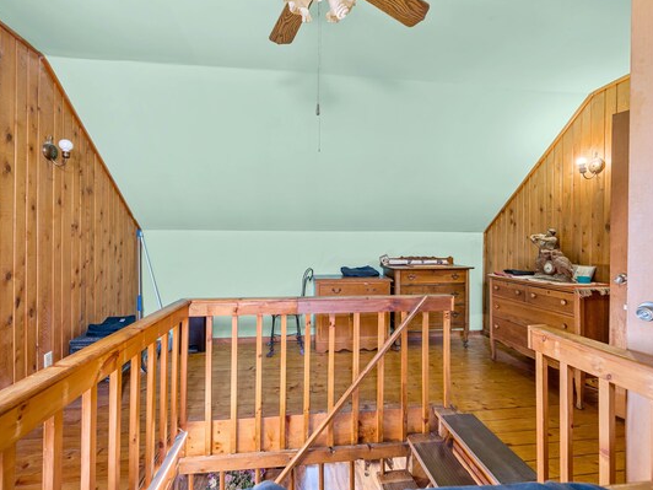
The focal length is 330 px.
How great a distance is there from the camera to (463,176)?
3.38m

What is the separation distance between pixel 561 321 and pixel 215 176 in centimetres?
313

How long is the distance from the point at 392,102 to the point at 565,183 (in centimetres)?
185

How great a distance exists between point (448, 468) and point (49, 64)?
362 cm

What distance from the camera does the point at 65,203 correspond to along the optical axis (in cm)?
244

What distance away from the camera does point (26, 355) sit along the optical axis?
6.81ft

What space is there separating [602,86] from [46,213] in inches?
171

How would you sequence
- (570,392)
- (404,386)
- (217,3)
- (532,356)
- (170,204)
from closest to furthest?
(570,392) < (217,3) < (404,386) < (532,356) < (170,204)

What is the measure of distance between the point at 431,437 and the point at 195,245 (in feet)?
9.86

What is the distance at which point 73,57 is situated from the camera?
7.26ft

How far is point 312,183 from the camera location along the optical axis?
3286 mm

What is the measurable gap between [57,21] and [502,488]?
9.24 feet

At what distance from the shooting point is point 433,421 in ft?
7.08

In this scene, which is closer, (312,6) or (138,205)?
(312,6)

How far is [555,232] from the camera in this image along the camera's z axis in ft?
10.0

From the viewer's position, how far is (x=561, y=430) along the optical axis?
3.77 feet

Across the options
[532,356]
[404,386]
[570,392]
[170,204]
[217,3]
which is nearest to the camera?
[570,392]

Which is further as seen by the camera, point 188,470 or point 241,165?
point 241,165

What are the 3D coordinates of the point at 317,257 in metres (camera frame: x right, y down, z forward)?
(-0.11, 0.15, 3.98)

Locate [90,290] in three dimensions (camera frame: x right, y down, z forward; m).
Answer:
(-2.00, 0.38, 2.77)

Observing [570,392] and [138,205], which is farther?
[138,205]

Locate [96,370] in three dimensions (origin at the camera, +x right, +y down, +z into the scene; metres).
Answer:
(-0.76, 0.41, 1.08)

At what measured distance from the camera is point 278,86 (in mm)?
2483
